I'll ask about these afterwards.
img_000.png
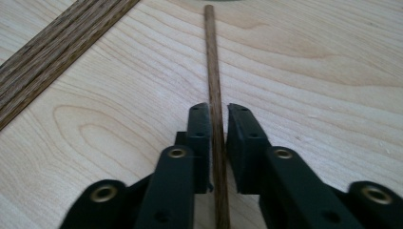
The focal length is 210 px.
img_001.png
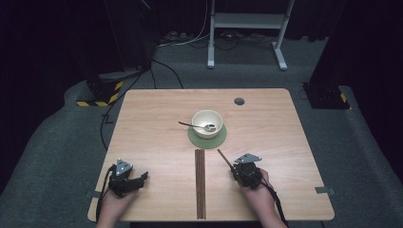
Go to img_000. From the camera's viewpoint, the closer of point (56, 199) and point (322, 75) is point (56, 199).
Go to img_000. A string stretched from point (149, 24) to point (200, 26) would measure 0.04 m.
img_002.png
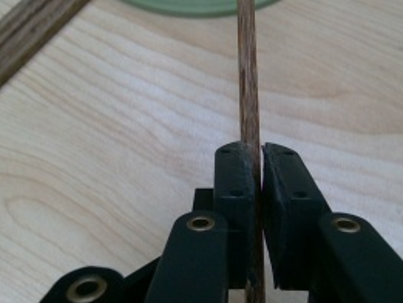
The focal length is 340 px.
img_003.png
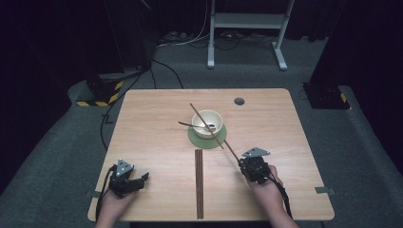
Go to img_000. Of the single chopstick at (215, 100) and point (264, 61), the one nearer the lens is the single chopstick at (215, 100).
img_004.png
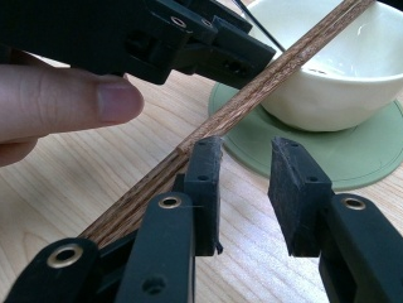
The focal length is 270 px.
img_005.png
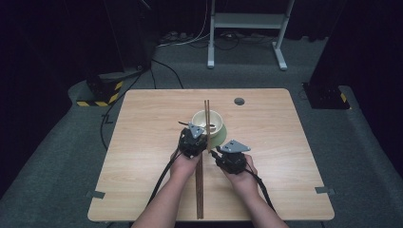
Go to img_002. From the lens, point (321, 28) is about 0.19 m away.
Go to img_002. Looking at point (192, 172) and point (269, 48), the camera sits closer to point (192, 172).
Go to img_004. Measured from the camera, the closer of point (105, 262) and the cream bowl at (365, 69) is point (105, 262).
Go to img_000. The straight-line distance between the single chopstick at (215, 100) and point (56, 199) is 0.10 m.
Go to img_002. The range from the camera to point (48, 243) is 0.14 m.
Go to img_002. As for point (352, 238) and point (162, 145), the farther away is point (162, 145).
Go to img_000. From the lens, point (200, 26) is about 0.15 m away.
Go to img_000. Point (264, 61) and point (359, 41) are 0.07 m apart.
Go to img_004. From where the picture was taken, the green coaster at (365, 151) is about 0.19 m away.
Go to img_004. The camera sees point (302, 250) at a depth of 0.08 m.
